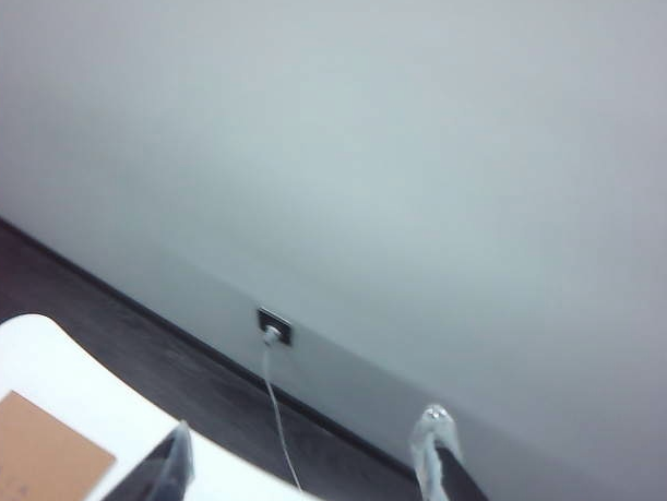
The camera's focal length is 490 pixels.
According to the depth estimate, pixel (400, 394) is 100.1cm from the camera.
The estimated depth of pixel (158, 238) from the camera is 114.1cm.
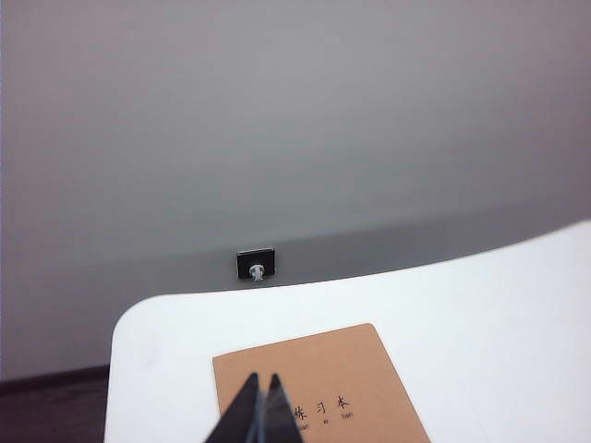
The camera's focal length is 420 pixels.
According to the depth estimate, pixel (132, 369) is 42.2cm from the camera.
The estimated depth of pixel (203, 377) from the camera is 41.9cm.
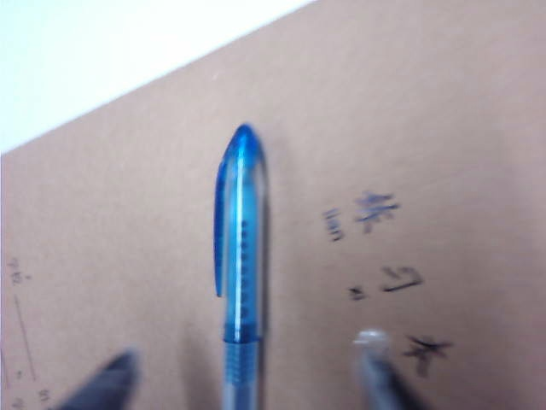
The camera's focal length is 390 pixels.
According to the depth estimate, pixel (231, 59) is 13.7cm from the camera.
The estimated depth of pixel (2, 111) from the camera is 16.3cm.
